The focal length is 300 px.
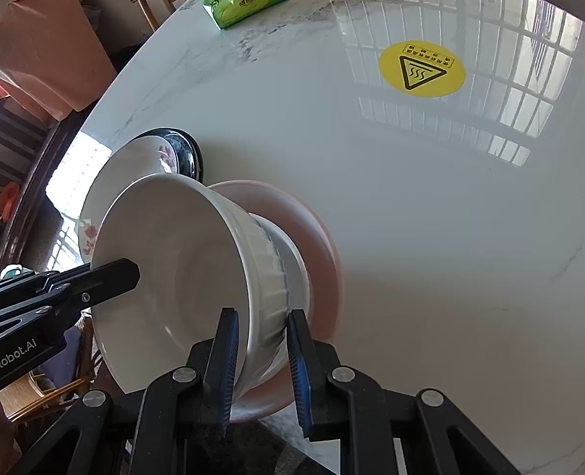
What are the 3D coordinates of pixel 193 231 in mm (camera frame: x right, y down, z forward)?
(-54, -4, 157)

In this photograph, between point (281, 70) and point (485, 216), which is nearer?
point (485, 216)

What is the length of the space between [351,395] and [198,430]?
0.040m

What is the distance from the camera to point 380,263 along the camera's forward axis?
220 mm

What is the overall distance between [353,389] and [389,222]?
174 millimetres

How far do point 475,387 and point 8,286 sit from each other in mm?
318

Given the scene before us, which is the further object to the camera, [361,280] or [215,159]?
[215,159]

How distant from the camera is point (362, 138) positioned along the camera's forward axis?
0.845 feet

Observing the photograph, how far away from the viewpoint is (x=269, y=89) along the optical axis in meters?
0.317

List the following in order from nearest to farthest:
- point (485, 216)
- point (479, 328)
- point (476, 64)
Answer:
point (479, 328), point (485, 216), point (476, 64)

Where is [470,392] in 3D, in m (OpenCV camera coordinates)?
(0.133, 0.109, 0.166)

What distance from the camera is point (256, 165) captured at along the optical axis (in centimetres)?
28.6

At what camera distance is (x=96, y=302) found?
0.415ft

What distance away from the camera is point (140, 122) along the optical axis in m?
0.394

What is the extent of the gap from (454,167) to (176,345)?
9.81 inches

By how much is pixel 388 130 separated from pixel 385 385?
0.698 feet

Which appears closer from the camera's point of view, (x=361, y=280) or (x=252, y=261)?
(x=252, y=261)

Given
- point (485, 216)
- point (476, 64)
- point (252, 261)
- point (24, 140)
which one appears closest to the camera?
point (252, 261)

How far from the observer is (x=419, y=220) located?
0.219 meters

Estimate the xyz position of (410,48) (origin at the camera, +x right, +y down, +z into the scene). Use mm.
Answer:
(142, -216, 273)

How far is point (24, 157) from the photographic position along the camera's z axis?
172.8cm

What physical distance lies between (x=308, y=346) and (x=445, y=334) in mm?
146

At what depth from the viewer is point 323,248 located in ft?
0.512
